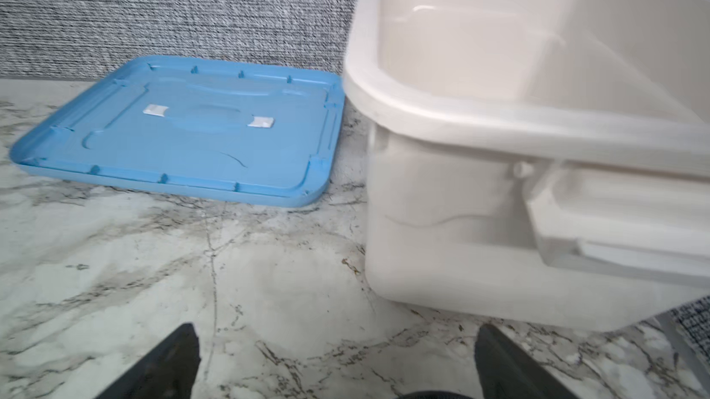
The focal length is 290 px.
Of the left or right border of the picture, which does the blue lid sit away from? -> Right
If the camera turned toward the blue lid and badly overshot, from which edge of the view would the blue lid leave, left or right? -> Right
